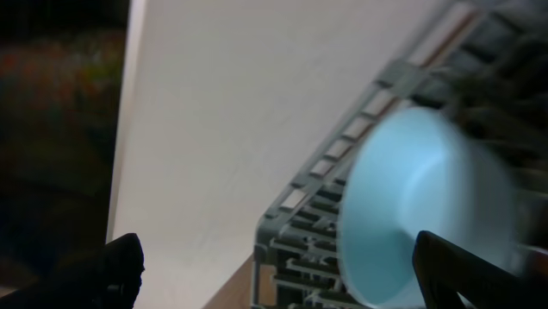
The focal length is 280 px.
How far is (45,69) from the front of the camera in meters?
1.80

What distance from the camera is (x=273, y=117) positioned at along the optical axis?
17.35 inches

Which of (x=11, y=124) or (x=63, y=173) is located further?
(x=11, y=124)

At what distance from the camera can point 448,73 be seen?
27.6cm

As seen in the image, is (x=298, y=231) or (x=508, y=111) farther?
(x=298, y=231)

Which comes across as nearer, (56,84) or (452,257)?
(452,257)

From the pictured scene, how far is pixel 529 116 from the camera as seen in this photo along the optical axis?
0.758ft

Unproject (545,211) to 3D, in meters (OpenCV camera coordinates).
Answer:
(0.192, 0.040, 0.198)

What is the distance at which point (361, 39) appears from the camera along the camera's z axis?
0.35 metres

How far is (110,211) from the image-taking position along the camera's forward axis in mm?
639

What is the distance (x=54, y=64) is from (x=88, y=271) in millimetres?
2339

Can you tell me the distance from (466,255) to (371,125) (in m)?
0.27

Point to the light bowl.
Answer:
[421, 206]

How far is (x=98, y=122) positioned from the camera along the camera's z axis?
5.577 feet

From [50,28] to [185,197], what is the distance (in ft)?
6.20

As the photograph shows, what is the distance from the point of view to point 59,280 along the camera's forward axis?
62mm

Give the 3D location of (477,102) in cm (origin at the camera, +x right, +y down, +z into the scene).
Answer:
(19.2, -4.9, 26.2)

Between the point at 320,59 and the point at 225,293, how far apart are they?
2.550 ft
